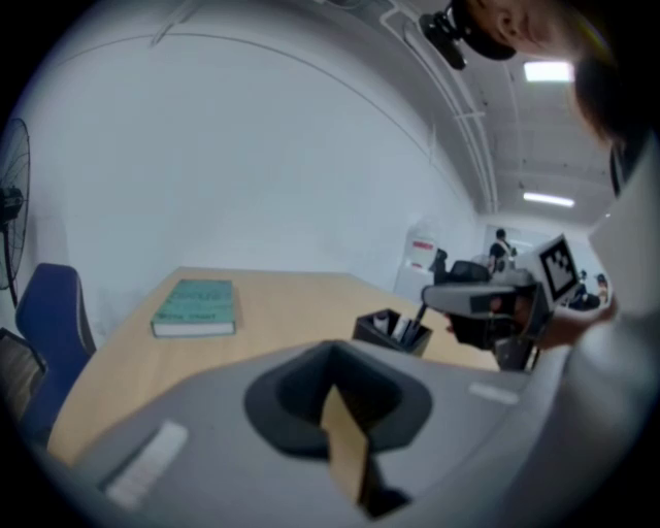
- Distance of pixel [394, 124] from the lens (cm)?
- Pixel [394, 124] sits about 102.6 centimetres away.
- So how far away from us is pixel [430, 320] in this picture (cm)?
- About 49.8 centimetres from the camera.
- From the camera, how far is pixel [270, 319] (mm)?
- Roughly 369 millimetres.
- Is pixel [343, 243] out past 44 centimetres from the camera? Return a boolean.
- true
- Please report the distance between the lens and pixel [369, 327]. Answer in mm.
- That's 193 millimetres.
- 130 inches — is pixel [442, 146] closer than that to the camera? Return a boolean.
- true
